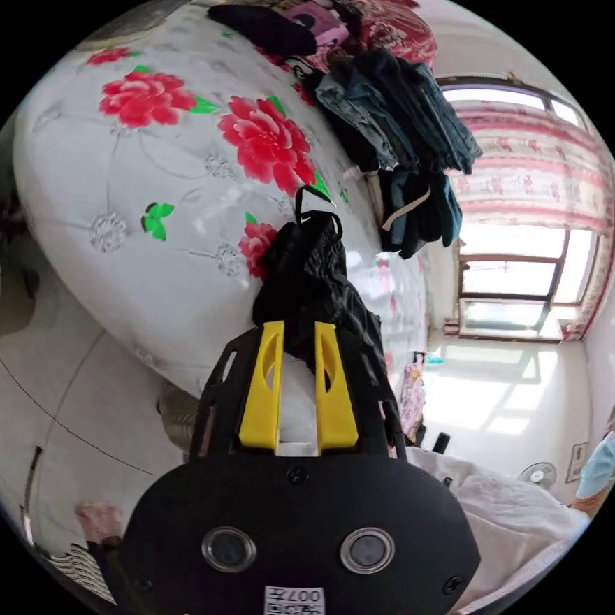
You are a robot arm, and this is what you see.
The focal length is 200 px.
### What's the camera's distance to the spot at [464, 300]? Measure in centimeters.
276.1 centimeters.

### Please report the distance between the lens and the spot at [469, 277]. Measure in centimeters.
255.2 centimeters.

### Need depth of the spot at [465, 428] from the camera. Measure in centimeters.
193.4 centimeters.

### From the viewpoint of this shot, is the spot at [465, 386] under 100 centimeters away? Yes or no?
No.

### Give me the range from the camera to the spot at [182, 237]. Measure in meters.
0.194 meters.

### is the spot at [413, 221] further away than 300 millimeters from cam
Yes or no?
Yes.

